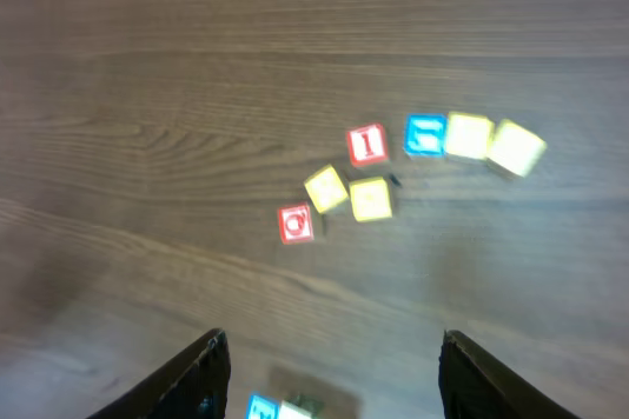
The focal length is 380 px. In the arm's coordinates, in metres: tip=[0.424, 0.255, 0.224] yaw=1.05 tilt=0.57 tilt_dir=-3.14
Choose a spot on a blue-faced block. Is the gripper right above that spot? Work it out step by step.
Blue-faced block: pixel (423, 141)
Spot straight below the gripper: (419, 268)
Offset right in the picture ~ 0.007 m
Offset up in the picture ~ 0.098 m
Picture right, in the arm's axes = (cos(yaw), sin(yaw)) = (cos(1.05), sin(1.05)) = (0.498, 0.867)
Picture up, in the arm's axes = (-sin(yaw), cos(yaw)) = (-0.867, 0.498)
Move = offset right * picture right + offset up * picture up = 0.007 * (0.498, 0.867) + 0.098 * (-0.867, 0.498) = (-0.081, 0.055) m
Target = tip + move = (0.424, 0.255) + (-0.081, 0.055) = (0.343, 0.310) m
Length of the move = sqrt((-0.081)**2 + 0.055**2) = 0.098 m
Lined up (within 0.02 m)? 0.098 >= 0.02, so no
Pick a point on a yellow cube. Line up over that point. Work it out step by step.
Yellow cube: pixel (326, 190)
Spot straight below the gripper: (419, 268)
Offset right in the picture ~ -0.072 m
Offset up in the picture ~ 0.064 m
Picture right, in the arm's axes = (cos(yaw), sin(yaw)) = (cos(1.05), sin(1.05)) = (0.498, 0.867)
Picture up, in the arm's axes = (-sin(yaw), cos(yaw)) = (-0.867, 0.498)
Move = offset right * picture right + offset up * picture up = -0.072 * (0.498, 0.867) + 0.064 * (-0.867, 0.498) = (-0.091, -0.031) m
Target = tip + move = (0.424, 0.255) + (-0.091, -0.031) = (0.333, 0.224) m
Length of the move = sqrt((-0.091)**2 + (-0.031)**2) = 0.096 m
Lined up to begin with (within 0.02 m)? 0.096 >= 0.02, so no
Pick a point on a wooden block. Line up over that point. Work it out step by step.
Wooden block: pixel (517, 147)
Spot straight below the gripper: (419, 268)
Offset right in the picture ~ 0.072 m
Offset up in the picture ~ 0.090 m
Picture right, in the arm's axes = (cos(yaw), sin(yaw)) = (cos(1.05), sin(1.05)) = (0.498, 0.867)
Picture up, in the arm's axes = (-sin(yaw), cos(yaw)) = (-0.867, 0.498)
Move = offset right * picture right + offset up * picture up = 0.072 * (0.498, 0.867) + 0.090 * (-0.867, 0.498) = (-0.042, 0.107) m
Target = tip + move = (0.424, 0.255) + (-0.042, 0.107) = (0.382, 0.362) m
Length of the move = sqrt((-0.042)**2 + 0.107**2) = 0.115 m
Lined up to begin with (within 0.02 m)? 0.115 >= 0.02, so no
